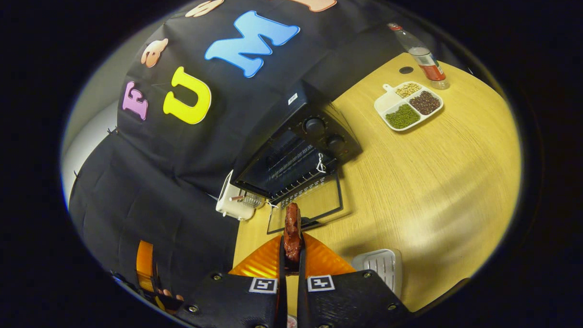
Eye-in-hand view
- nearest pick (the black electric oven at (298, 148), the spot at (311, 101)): spot at (311, 101)
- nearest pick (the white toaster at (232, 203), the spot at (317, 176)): spot at (317, 176)
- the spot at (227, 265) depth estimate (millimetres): 947
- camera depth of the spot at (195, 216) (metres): 1.071
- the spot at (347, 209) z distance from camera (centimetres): 28.2
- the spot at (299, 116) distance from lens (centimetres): 26.5
